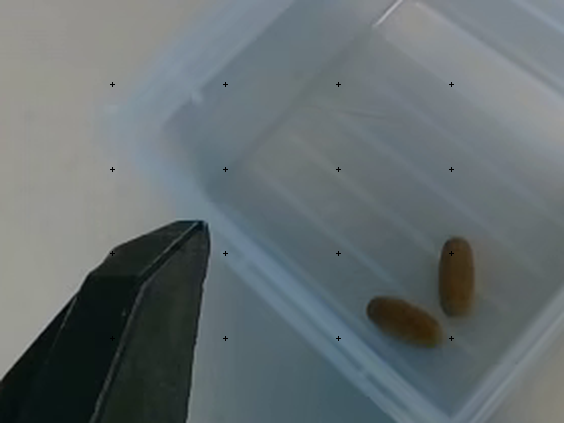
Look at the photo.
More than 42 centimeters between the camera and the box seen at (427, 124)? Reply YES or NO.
NO.
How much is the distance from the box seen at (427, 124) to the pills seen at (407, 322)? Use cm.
5.5 centimeters.
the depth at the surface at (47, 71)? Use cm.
24.1 centimeters.
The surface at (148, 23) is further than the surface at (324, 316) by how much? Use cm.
5.2 centimeters.
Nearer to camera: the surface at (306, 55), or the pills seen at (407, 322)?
The pills seen at (407, 322).
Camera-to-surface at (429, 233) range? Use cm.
19.1 centimeters.
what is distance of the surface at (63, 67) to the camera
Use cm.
24.1 centimeters.
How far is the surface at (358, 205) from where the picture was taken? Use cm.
19.9 centimeters.
